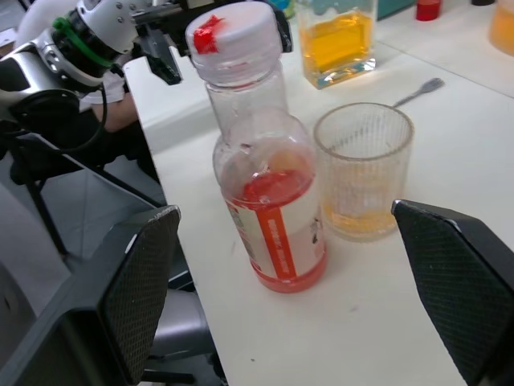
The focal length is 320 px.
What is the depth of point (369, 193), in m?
0.227
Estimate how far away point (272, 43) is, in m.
0.138
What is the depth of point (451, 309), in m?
0.075
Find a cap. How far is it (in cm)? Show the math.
Position in the image: (234, 44)
Edges: (191, 54), (278, 32)
Apparent size = sqrt((278 - 191)**2 + (54 - 32)**2) = 90 px
True size ~ 4.0 cm
Depth = focal length * true size / apparent size = 320 * 4.0 / 90 = 14.2 cm
